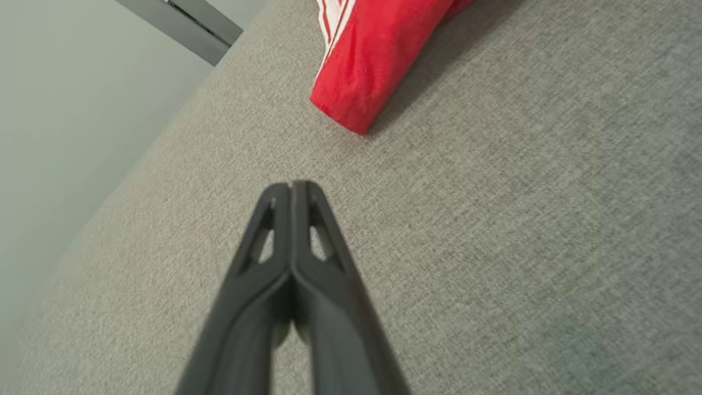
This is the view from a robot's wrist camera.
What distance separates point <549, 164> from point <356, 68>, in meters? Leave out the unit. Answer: 0.083
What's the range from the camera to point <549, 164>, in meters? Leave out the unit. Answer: 0.172
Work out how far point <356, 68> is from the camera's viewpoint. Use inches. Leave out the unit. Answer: 8.2
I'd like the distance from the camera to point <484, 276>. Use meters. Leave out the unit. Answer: 0.172
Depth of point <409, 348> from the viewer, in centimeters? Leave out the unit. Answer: 18.0
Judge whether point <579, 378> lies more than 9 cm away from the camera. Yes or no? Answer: Yes
